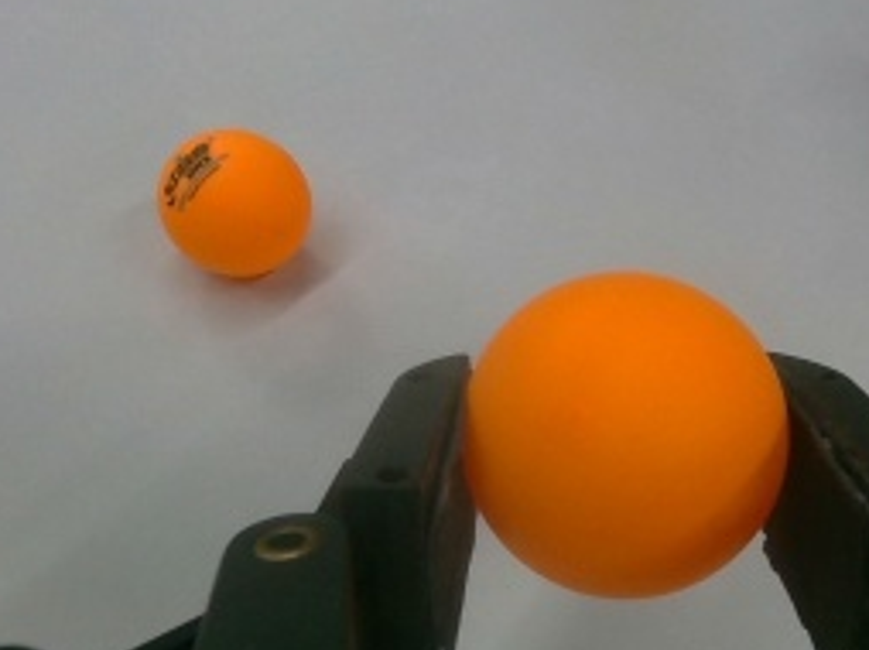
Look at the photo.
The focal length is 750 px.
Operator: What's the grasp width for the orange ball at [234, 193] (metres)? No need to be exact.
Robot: 0.04 metres
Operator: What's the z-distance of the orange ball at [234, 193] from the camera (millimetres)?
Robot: 192 millimetres
